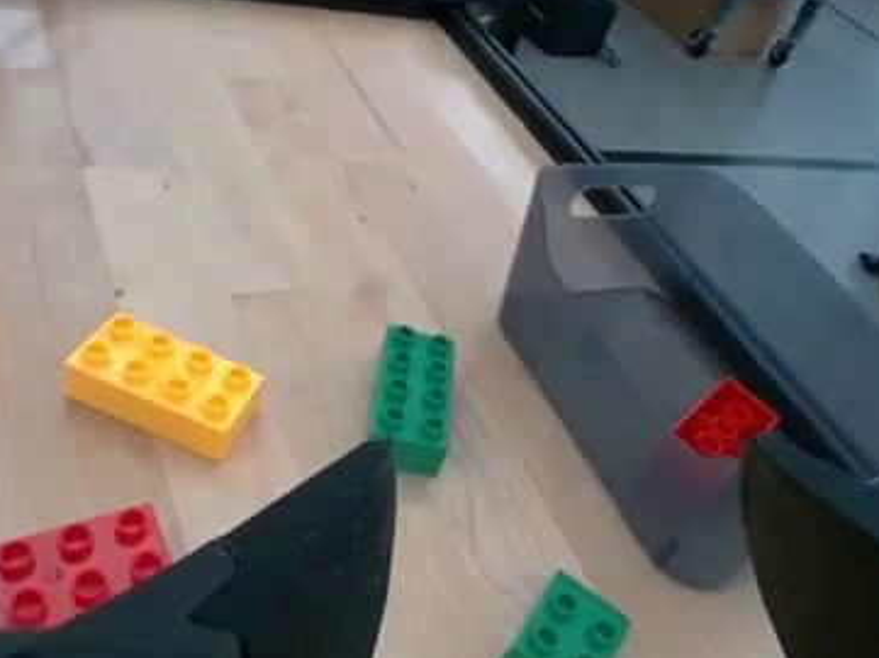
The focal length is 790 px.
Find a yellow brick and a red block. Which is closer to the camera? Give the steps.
Yellow brick: at (152, 378), depth ≈ 28.7 cm
Red block: at (15, 586), depth ≈ 22.3 cm
Compare the depths: 22.3 < 28.7
Answer: red block
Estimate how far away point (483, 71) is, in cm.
60.6
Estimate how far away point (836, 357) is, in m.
0.38
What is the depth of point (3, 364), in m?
0.29
